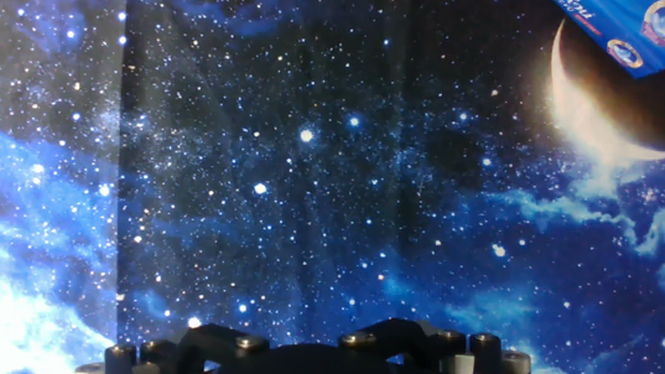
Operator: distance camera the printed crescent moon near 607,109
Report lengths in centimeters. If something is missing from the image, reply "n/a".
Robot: ~44.2 cm
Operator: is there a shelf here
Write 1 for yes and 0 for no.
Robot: 0
